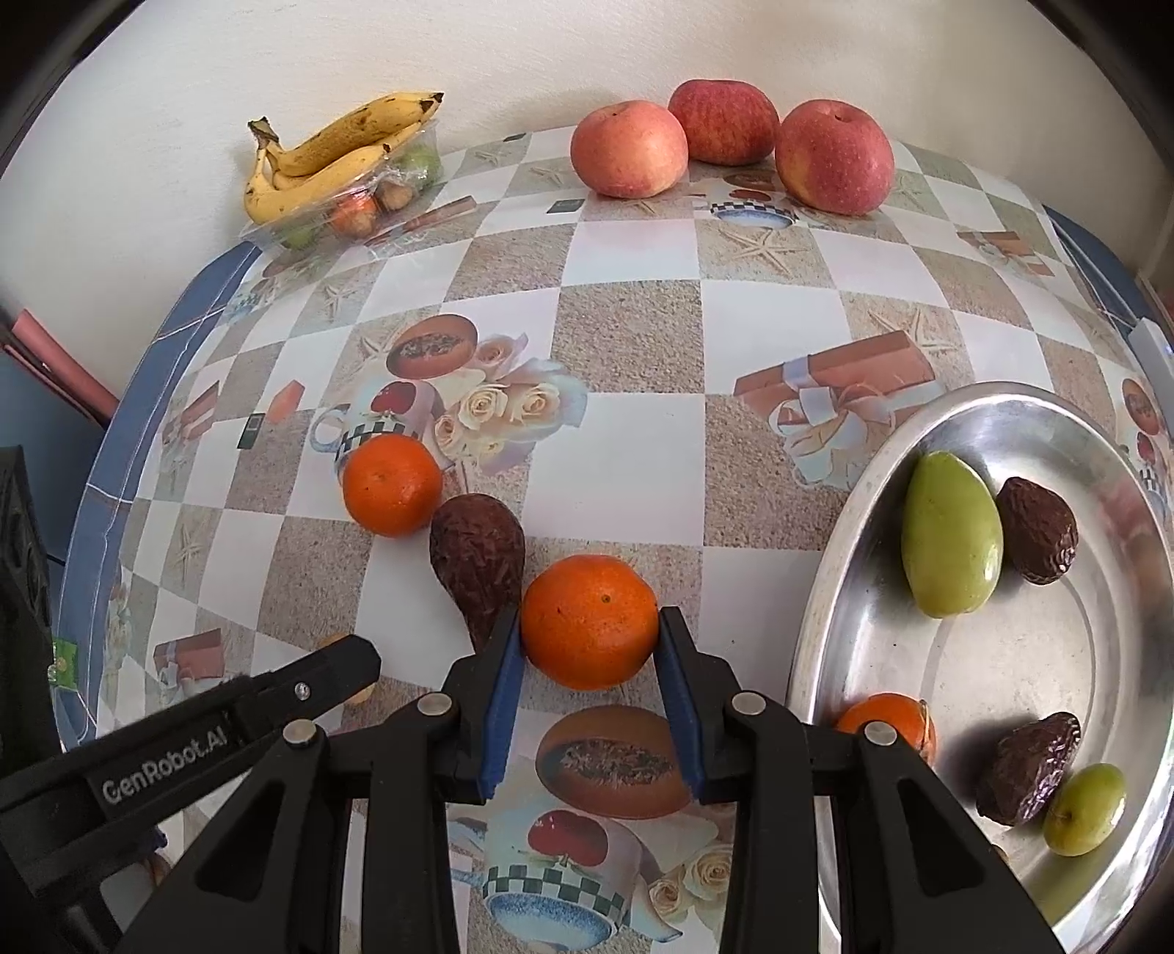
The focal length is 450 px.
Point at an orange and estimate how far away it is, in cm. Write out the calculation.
Position in the image: (588, 614)
Edge pixels: (520, 622), (658, 622)
Apparent span = 658 - 520 = 138 px
True span ≈ 3.5 cm
Depth = focal length · true span / apparent span = 450 · 3.5 / 138 = 11.4 cm
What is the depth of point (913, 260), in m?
0.17
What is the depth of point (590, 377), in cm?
18.0
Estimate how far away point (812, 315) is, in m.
0.17
